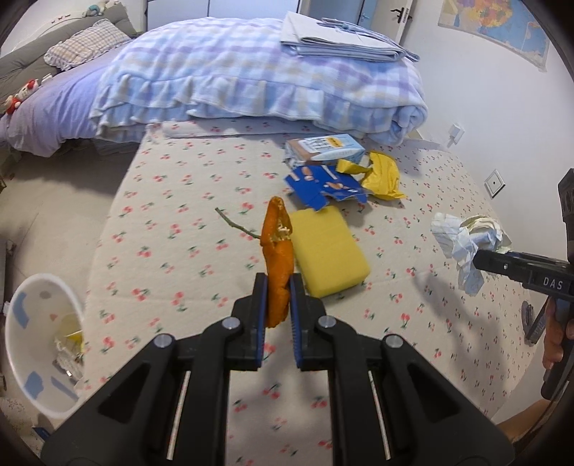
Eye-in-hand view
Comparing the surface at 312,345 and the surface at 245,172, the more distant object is the surface at 245,172.
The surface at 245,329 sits 0.075 m from the camera.
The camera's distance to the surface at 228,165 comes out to 0.290 m.
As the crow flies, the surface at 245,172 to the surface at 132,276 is 0.191 m.
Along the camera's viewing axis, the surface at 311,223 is 0.216 m out.
